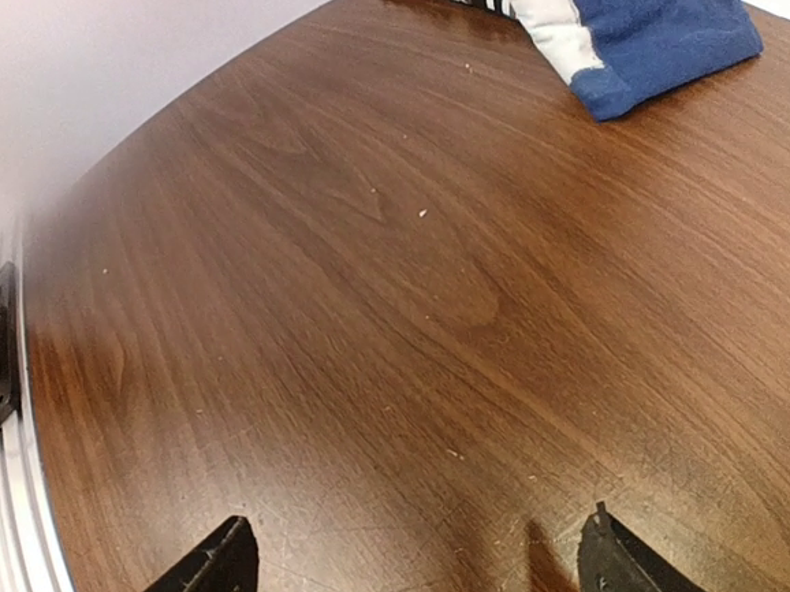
<question>From the jaws, how far left or right is the blue cloth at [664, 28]?</question>
<answer>6.8 in right</answer>
<question>From what the wrist cam shows, up or down to be dead-on the blue cloth?</question>
<answer>up</answer>
<question>What's the camera depth reading for the blue cloth?</question>
<answer>9.9 in</answer>
